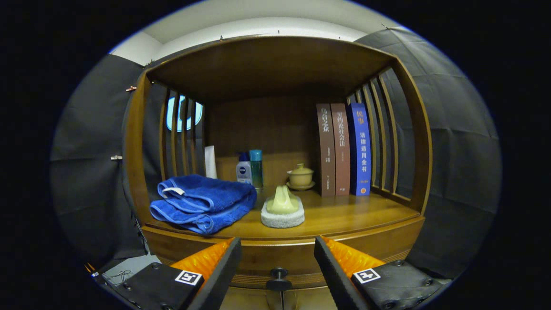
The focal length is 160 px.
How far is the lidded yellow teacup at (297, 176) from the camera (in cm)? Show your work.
True size ≈ 6.9 cm
Edge pixels: (287, 176), (312, 176)
Apparent size = 312 − 287 = 25 px
Depth = focal length × true size ÷ apparent size = 160 × 6.9 ÷ 25 = 44.2 cm
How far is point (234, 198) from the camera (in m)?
0.274
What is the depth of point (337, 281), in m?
0.071
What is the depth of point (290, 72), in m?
0.307
